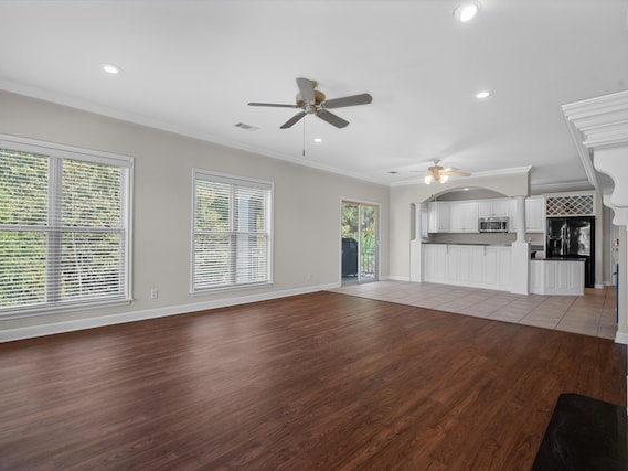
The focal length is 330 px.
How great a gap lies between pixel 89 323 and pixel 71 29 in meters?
3.19

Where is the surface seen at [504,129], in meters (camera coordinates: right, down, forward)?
(2.66, -1.48, 4.65)

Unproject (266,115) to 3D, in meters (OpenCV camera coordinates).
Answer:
(-0.62, -1.55, 4.17)

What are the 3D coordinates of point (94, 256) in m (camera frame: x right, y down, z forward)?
(-2.73, 0.26, 3.94)

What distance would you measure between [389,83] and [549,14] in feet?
4.37

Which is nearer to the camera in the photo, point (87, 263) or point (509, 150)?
point (87, 263)

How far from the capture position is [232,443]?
5.98 feet

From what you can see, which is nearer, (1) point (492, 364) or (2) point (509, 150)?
(1) point (492, 364)

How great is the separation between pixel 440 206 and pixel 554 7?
7512 mm

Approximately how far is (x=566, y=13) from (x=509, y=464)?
2846 millimetres

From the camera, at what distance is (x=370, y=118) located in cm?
430

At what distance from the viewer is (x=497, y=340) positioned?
12.5 ft

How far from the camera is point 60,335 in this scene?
11.8 ft

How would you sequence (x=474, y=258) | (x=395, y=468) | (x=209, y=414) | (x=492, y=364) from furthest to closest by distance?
(x=474, y=258)
(x=492, y=364)
(x=209, y=414)
(x=395, y=468)

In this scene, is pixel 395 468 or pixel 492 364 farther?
pixel 492 364

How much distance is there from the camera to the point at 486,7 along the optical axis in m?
2.20

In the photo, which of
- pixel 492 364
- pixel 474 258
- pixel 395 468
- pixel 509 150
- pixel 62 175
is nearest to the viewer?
pixel 395 468

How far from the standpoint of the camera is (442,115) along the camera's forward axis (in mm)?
4176

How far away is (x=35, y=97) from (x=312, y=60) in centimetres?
315

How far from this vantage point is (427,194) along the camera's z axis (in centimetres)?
843

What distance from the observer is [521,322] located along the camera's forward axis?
462 centimetres

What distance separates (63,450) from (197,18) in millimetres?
2865

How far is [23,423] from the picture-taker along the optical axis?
1956 mm
